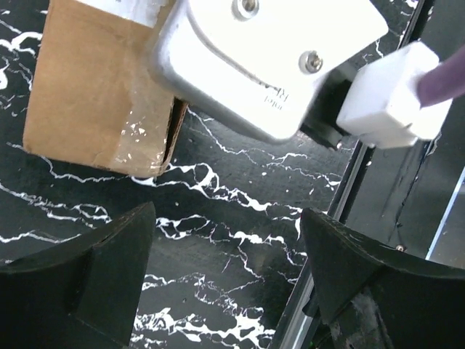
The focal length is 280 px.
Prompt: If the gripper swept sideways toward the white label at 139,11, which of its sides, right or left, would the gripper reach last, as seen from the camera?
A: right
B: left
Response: B

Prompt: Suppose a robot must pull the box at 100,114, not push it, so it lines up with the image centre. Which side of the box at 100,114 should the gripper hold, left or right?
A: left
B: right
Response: B

